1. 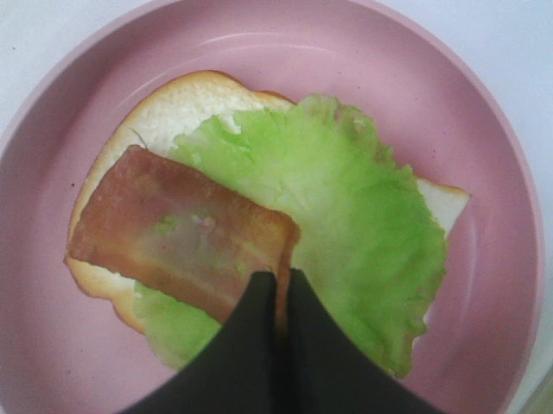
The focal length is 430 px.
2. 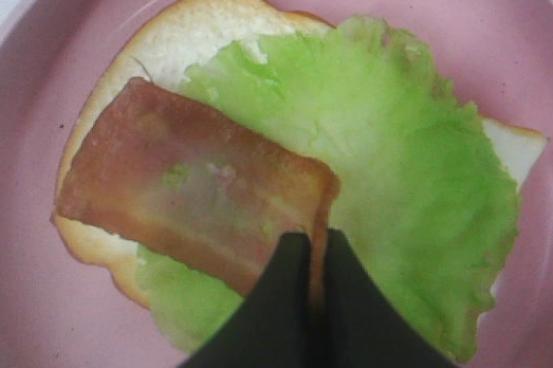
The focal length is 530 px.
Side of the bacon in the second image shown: left.
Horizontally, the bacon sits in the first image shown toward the left.
